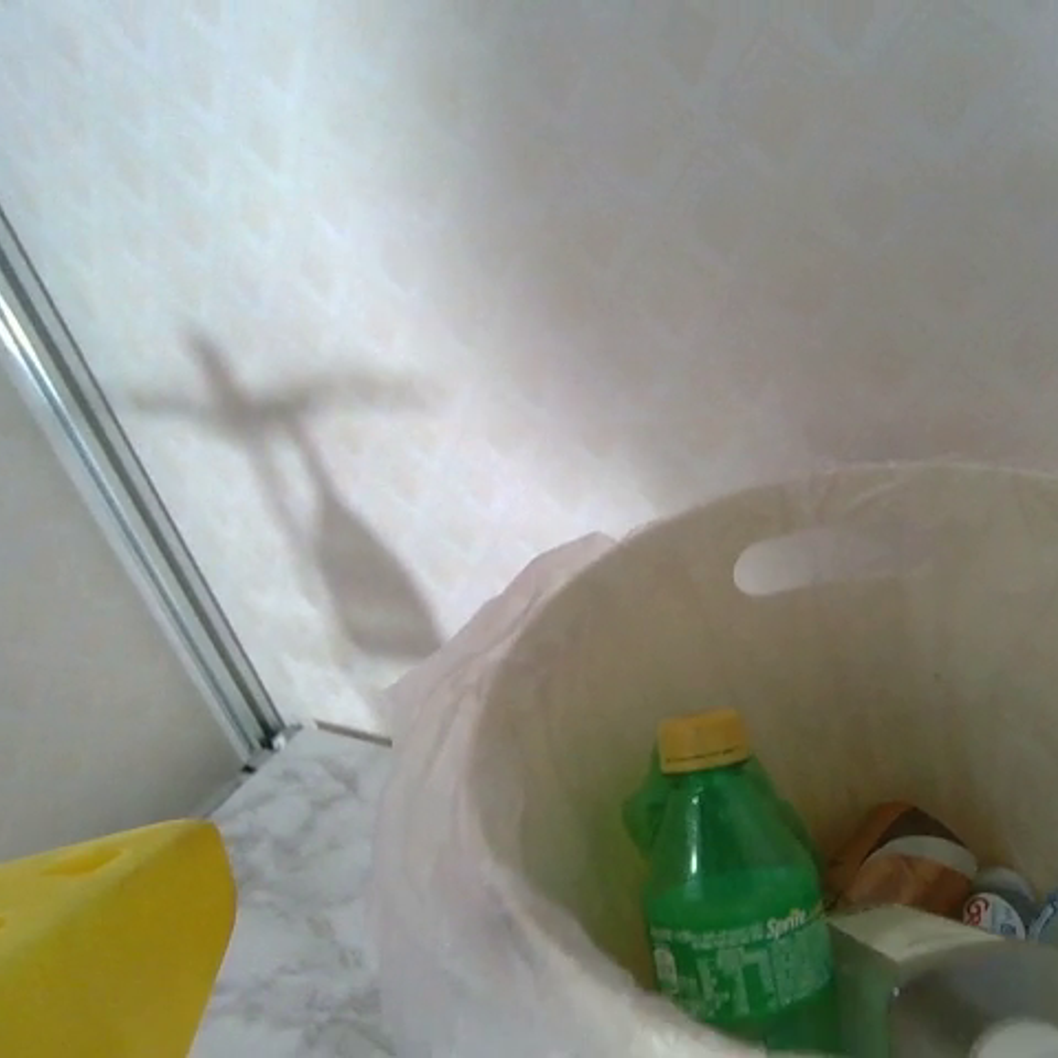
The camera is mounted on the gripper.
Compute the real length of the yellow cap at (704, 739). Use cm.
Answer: 3.0 centimetres
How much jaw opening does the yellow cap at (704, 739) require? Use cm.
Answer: 1.8 centimetres
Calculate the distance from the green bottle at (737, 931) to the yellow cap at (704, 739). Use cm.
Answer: 6.1 centimetres
